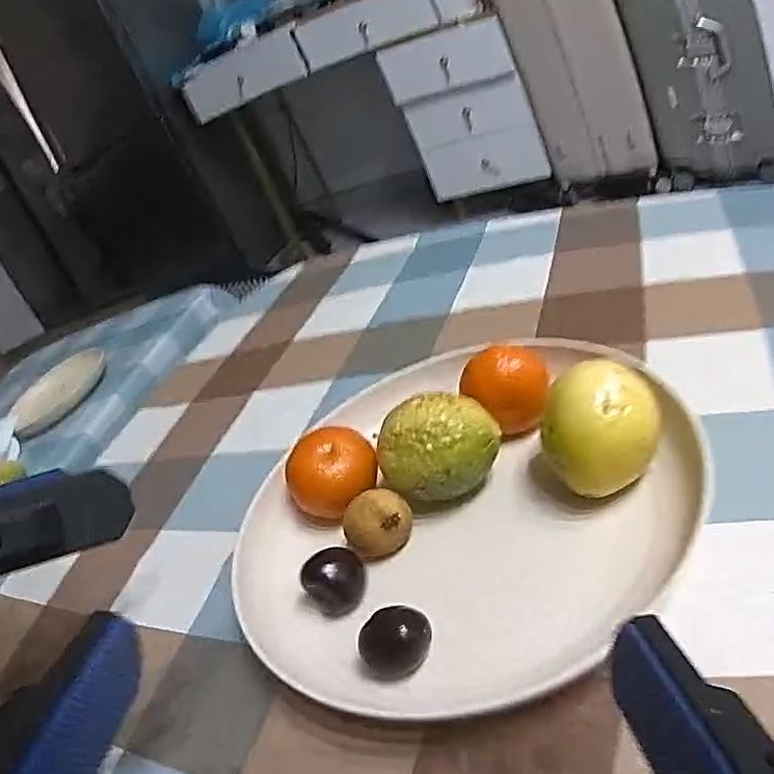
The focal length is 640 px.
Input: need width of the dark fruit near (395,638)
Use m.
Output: That'd be about 0.024 metres.
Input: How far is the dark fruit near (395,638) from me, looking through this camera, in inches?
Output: I'd say 8.1 inches.
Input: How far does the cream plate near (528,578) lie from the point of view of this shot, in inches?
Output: Roughly 9.1 inches.
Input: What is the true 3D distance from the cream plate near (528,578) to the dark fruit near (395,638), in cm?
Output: Around 5.9 centimetres, point to point.
